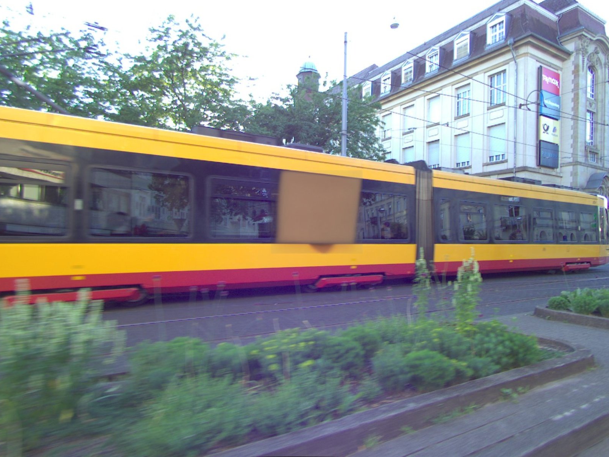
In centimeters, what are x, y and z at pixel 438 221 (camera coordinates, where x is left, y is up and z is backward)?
(-397, 21, -1117)

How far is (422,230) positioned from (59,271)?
882cm

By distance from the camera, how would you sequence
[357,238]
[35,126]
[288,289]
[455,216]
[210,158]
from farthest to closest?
[455,216] > [357,238] > [288,289] > [210,158] > [35,126]

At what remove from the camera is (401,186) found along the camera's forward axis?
33.5 feet

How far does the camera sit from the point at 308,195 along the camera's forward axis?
11.5 meters

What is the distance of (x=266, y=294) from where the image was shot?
8.21 m

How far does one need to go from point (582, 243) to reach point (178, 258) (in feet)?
53.8

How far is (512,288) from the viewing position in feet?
31.5

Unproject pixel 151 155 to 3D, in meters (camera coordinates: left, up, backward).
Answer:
(2.85, 1.31, -6.94)

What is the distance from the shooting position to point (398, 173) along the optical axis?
33.7 feet

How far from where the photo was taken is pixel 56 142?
608cm

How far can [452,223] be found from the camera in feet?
38.0

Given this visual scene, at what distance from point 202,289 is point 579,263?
17428mm

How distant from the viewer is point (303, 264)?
8607 mm

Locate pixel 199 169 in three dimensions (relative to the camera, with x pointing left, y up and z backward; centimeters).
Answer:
(207, 111, -737)

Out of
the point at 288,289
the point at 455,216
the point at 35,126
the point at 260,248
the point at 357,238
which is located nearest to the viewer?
the point at 35,126

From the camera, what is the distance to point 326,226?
9.16 meters

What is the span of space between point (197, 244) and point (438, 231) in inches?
284

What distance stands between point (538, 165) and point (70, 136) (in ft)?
116

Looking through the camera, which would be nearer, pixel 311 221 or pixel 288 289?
pixel 288 289

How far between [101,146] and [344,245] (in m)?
5.58

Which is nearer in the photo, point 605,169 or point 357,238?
point 357,238

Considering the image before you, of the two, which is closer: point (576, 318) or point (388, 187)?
point (576, 318)
